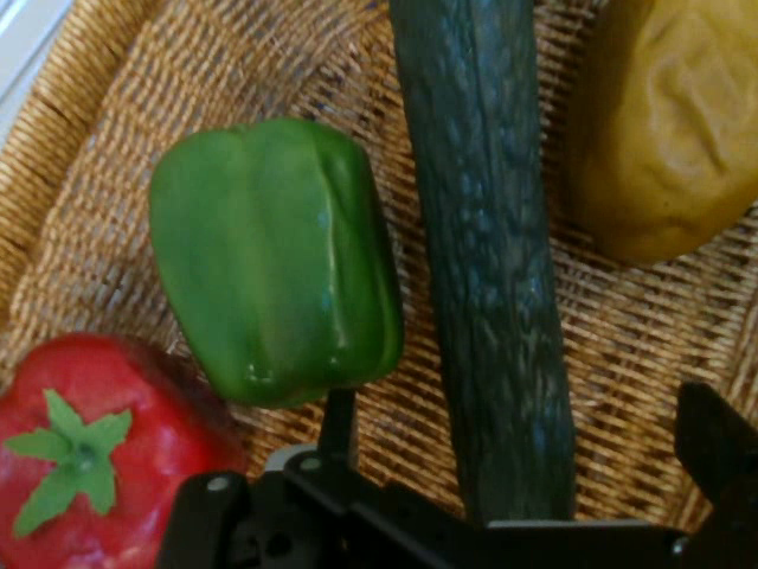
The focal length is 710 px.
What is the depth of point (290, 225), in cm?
20.0
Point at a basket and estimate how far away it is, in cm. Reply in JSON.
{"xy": [95, 142], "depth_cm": 23.4}
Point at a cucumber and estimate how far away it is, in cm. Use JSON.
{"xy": [487, 237], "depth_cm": 19.0}
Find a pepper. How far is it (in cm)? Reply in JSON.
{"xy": [278, 255], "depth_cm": 19.9}
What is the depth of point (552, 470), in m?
0.190
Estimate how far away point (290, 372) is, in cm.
19.8
